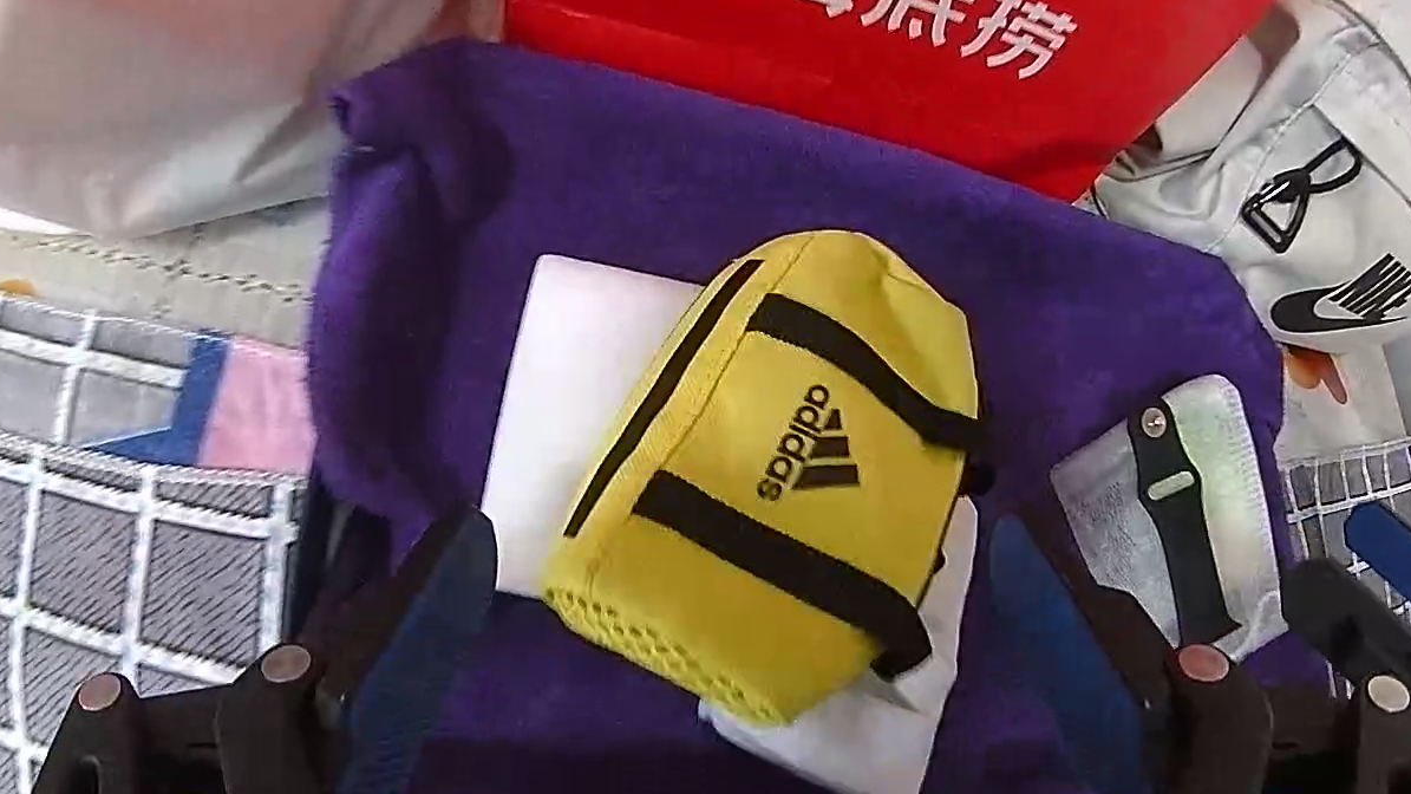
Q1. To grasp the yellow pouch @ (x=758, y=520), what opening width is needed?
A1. 0.072 metres.

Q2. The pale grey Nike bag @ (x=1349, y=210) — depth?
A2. 0.244 metres.

